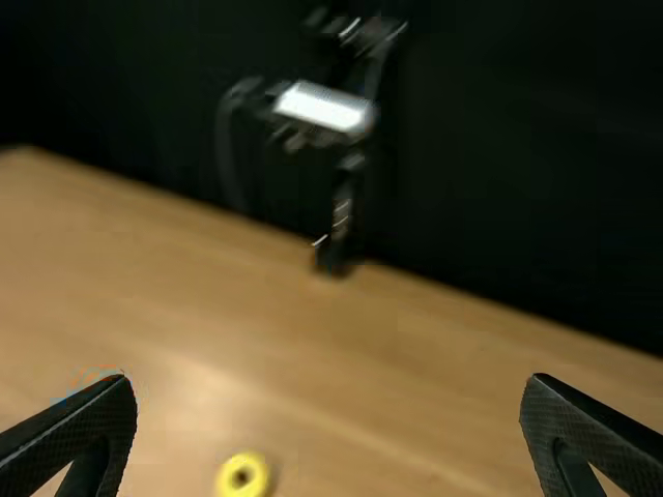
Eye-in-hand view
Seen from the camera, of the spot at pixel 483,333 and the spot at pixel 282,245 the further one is the spot at pixel 282,245.
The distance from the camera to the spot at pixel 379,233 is 69 centimetres.
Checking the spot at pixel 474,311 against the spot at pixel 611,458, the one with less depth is the spot at pixel 611,458.
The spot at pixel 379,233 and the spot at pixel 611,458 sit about 63 centimetres from each other.
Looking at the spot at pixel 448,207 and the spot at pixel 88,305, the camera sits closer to the spot at pixel 88,305.
